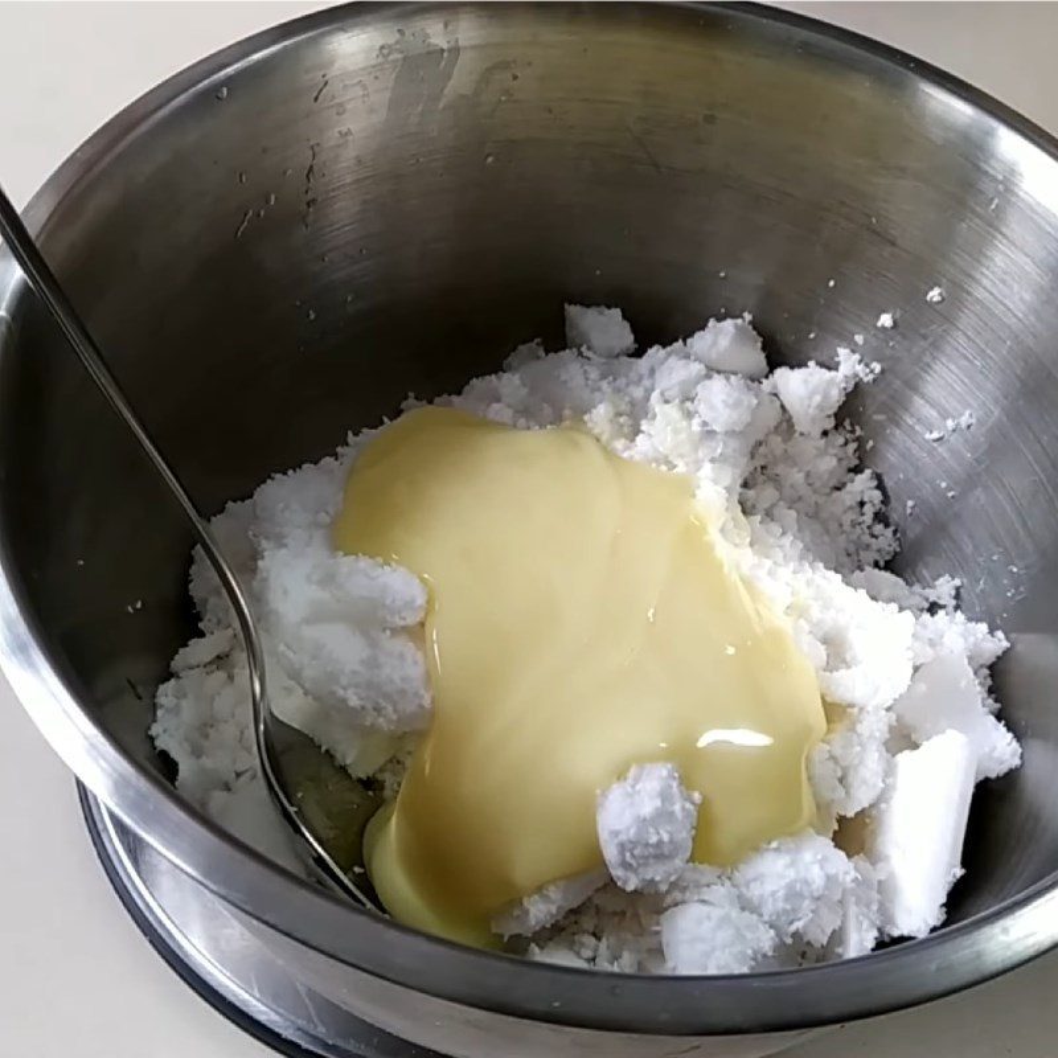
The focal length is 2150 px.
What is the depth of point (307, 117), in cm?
46.4
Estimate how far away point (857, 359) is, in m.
0.50
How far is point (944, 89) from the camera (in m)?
0.46
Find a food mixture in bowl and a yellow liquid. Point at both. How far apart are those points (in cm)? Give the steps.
Food mixture in bowl: at (609, 663), depth ≈ 45.5 cm
Yellow liquid: at (568, 661), depth ≈ 45.5 cm
Offset in the image plane ≈ 0.9 cm
Depth offset = 45.5 - 45.5 = 0.0 cm
Straight-line distance = sqrt(offset in the image plane^2 + depth offset^2) = sqrt(0.9^2 + 0.0^2) = 0.9 cm
